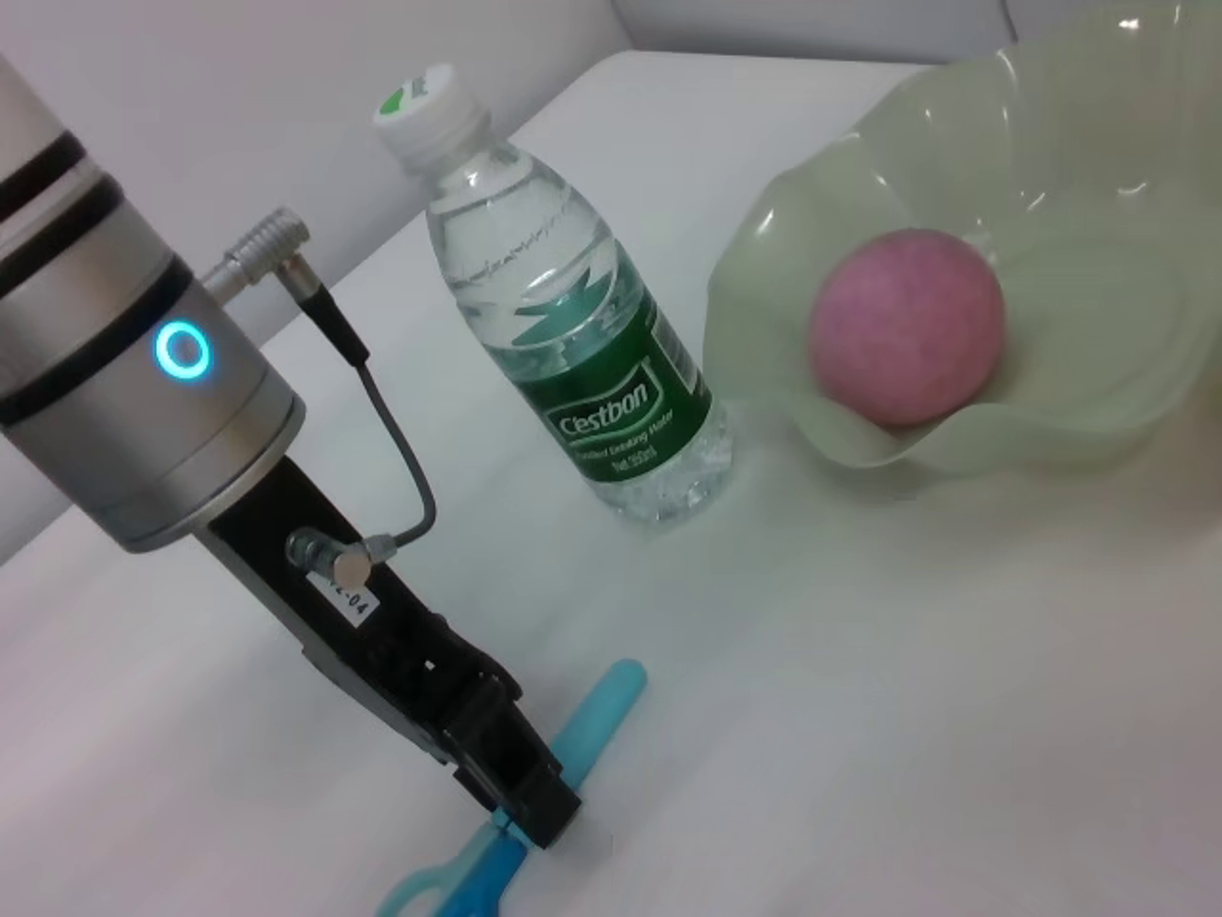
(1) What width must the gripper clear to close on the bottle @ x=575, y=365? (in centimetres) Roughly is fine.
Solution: 6 centimetres
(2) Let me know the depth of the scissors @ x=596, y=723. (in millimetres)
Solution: 376 millimetres
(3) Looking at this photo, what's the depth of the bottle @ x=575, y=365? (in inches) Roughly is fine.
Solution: 15 inches
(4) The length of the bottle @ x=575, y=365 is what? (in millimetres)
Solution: 179 millimetres
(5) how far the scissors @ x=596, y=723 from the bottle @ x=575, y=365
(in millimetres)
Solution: 118 millimetres
